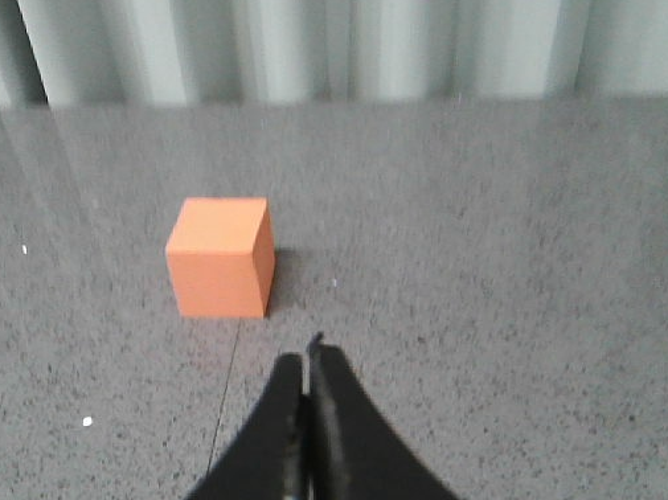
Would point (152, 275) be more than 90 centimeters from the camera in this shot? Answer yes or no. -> no
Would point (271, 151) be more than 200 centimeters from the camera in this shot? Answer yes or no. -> no
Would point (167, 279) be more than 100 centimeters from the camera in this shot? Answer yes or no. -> no
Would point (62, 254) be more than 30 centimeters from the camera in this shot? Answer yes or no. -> yes
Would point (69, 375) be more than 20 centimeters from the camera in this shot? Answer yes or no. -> yes
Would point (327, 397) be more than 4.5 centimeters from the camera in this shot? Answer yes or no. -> yes
